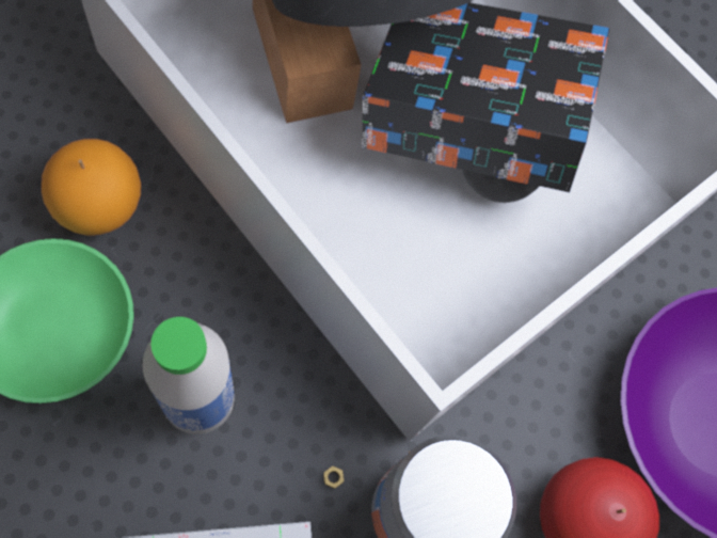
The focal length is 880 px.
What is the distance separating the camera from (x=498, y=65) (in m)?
0.61

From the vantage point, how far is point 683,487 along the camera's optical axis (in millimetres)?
632

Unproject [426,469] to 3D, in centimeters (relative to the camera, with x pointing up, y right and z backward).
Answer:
(-11.7, 4.0, -52.0)

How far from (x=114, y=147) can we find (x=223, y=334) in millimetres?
157

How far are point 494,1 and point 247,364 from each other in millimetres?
372

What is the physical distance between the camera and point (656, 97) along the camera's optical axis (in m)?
0.66

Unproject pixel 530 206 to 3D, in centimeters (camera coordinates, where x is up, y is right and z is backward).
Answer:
(4.9, 13.6, -70.4)

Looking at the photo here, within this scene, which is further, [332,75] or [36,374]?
[332,75]

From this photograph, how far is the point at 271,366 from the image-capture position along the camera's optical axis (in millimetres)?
643

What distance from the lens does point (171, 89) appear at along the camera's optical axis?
0.59m

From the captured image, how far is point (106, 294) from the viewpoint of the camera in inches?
25.11

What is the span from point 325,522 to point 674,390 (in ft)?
0.90

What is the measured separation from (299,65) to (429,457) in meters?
0.30

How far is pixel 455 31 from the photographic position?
62.8 cm

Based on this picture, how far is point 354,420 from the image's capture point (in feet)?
2.09

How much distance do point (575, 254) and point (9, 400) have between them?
435 millimetres

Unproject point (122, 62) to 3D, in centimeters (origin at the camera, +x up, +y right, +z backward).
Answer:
(15.7, -18.0, -66.5)

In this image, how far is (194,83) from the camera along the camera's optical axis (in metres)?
0.71

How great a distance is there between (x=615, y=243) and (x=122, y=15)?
1.332ft
